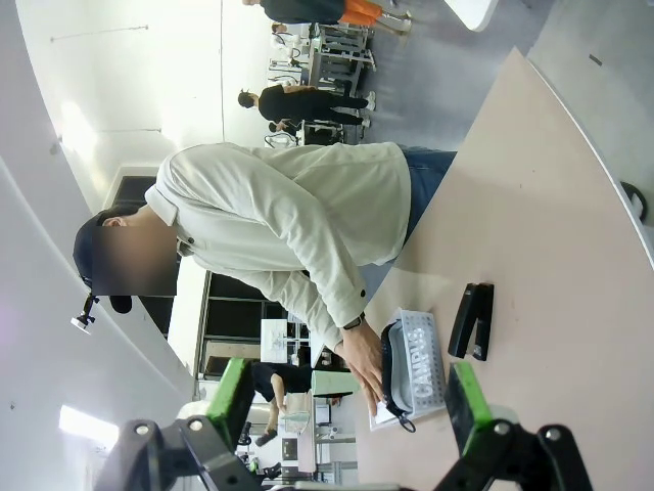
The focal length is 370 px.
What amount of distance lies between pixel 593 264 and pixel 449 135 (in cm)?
226.7

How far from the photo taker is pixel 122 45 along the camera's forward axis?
348.0cm

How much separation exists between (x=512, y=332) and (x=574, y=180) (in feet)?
0.730

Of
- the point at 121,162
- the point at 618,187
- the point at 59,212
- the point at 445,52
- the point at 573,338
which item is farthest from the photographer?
the point at 121,162

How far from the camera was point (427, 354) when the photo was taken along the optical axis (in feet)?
2.177

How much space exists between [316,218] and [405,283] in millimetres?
285

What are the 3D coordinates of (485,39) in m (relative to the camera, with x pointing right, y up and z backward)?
(0.957, 1.288, -1.819)

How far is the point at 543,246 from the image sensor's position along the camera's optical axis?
0.408 m

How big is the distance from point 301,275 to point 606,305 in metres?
0.828

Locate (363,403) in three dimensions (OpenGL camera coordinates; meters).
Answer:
(0.121, -0.505, -1.165)

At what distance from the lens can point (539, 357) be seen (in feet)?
1.298

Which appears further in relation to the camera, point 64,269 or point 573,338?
point 64,269

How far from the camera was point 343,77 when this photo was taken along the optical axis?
4.389 metres

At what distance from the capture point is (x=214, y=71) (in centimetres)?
407.0

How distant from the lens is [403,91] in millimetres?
3260

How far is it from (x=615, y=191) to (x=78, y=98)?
214.80 inches

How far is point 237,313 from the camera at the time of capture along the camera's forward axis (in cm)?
524.3

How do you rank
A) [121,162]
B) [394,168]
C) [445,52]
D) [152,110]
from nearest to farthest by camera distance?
[394,168]
[445,52]
[152,110]
[121,162]

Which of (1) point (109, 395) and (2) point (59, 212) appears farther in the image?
(1) point (109, 395)

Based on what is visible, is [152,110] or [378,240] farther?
[152,110]

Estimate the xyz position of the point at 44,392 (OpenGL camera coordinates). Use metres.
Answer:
(-1.777, -0.874, -1.706)

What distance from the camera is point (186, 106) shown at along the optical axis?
4.389 meters

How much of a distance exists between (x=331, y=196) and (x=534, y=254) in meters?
0.533
